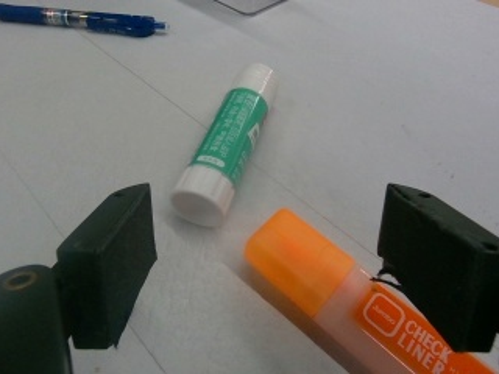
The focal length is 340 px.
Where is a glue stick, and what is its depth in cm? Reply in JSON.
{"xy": [203, 190], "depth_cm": 13.7}
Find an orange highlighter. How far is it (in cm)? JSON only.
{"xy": [378, 328], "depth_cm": 11.2}
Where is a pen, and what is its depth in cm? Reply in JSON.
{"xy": [139, 27], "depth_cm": 24.9}
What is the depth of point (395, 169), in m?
0.181
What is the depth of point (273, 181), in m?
0.173
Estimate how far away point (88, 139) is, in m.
0.186
